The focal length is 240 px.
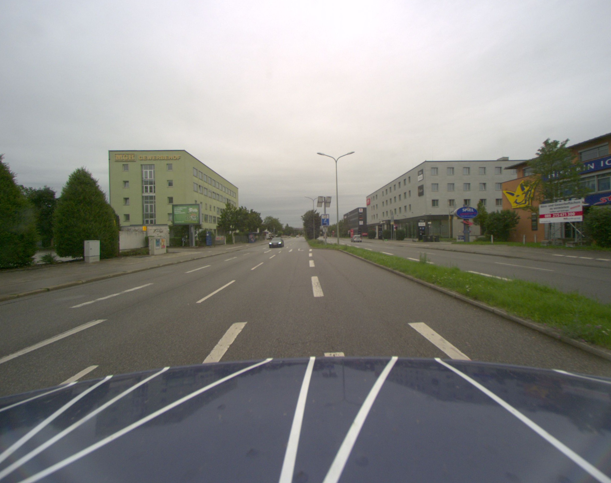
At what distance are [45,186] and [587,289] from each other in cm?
5118

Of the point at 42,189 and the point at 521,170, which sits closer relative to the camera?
the point at 521,170

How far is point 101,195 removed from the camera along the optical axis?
694 inches

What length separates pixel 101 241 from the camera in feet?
55.2

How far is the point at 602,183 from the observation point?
68.5 feet

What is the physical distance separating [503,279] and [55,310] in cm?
1377

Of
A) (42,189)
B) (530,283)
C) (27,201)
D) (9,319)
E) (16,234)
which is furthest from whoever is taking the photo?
(42,189)

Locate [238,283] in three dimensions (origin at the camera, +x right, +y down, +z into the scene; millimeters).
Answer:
(-2511, 1558, 9348)

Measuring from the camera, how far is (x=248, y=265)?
48.1 ft

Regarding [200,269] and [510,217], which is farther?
[510,217]

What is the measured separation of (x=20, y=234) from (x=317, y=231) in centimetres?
5465

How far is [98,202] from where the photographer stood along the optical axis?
17099 mm

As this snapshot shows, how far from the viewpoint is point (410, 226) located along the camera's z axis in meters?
54.2

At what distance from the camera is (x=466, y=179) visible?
46.0m

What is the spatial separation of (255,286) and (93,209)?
602 inches

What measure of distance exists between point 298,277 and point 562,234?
30.8 meters

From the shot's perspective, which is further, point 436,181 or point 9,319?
point 436,181

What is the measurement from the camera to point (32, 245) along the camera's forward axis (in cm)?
1307

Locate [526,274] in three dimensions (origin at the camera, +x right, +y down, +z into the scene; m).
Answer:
(8.94, 1.33, 9.53)

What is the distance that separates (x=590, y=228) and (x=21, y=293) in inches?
1164

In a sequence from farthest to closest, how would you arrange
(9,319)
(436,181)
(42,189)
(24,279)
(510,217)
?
(436,181), (42,189), (510,217), (24,279), (9,319)

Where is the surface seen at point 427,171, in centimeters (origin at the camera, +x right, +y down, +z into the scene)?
(2365, -1344, 4589)

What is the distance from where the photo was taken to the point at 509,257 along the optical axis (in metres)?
15.5
